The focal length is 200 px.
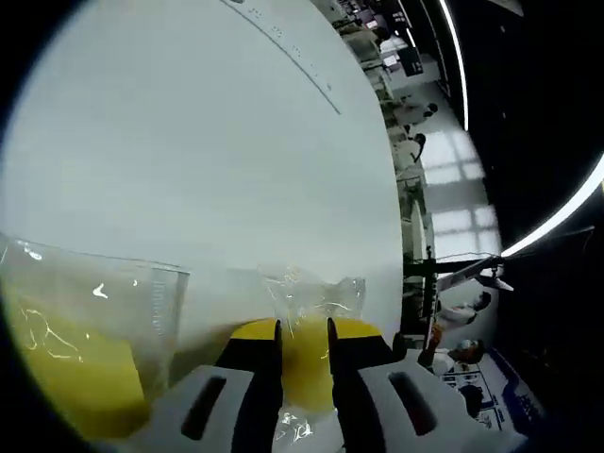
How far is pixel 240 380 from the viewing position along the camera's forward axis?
50 mm

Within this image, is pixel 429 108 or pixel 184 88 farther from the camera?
pixel 429 108

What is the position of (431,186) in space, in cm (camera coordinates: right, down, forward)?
(307.5, -98.4, 411.1)

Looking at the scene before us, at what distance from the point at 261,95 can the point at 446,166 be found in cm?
539.4

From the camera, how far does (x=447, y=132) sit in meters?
3.939

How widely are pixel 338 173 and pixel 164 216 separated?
0.679ft

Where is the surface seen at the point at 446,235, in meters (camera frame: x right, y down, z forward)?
(3.263, 0.201, 3.785)

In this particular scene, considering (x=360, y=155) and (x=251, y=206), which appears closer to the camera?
(x=251, y=206)

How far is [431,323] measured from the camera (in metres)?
0.519

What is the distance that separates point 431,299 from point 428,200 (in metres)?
4.469

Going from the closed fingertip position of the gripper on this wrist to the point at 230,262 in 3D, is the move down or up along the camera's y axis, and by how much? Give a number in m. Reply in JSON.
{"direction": "up", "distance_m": 0.030}

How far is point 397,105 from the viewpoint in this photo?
271.2 cm

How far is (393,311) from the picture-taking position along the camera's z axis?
43.2 centimetres

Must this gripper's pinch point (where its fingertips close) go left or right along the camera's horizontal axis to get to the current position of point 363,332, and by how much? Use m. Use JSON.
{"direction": "right", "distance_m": 0.034}

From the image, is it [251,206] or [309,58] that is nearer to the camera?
[251,206]

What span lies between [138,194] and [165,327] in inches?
2.53

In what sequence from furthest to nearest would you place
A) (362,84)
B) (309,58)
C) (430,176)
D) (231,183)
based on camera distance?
(430,176) > (362,84) > (309,58) > (231,183)

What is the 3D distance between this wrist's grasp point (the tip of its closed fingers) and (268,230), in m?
0.054

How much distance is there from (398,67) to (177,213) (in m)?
3.923

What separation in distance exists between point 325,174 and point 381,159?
37.1cm

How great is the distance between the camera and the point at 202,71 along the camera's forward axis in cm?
9.4

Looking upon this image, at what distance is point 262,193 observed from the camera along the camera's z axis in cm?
13.6

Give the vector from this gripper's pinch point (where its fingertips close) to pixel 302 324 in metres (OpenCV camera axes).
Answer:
(0.000, 0.028, 0.023)

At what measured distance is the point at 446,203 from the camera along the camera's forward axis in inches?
152.35

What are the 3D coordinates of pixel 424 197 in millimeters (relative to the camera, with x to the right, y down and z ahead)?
(2858, -700, 4185)

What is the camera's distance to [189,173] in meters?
0.092

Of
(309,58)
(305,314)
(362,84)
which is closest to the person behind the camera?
(305,314)
